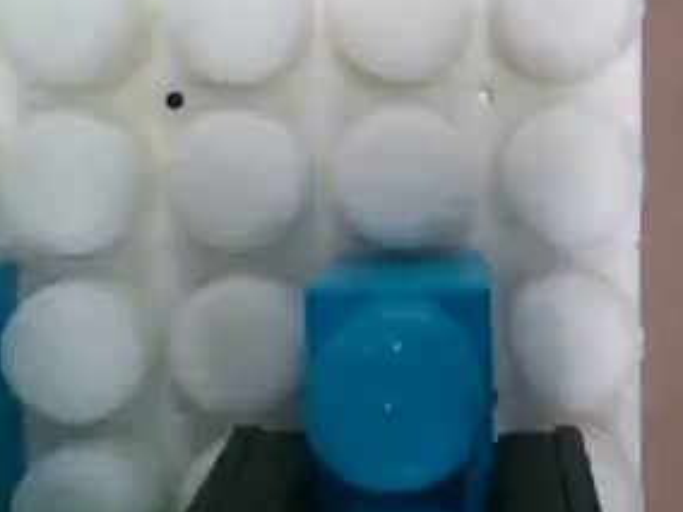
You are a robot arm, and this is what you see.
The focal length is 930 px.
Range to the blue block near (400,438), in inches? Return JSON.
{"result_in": 5.3}
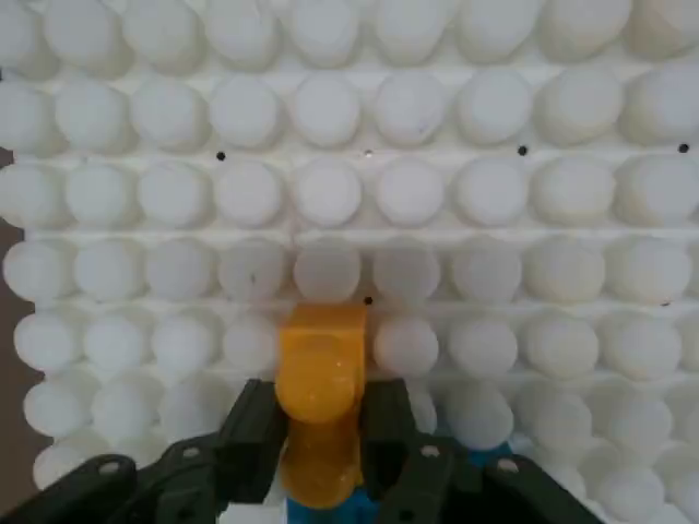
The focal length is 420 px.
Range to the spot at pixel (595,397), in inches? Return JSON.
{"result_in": 6.9}
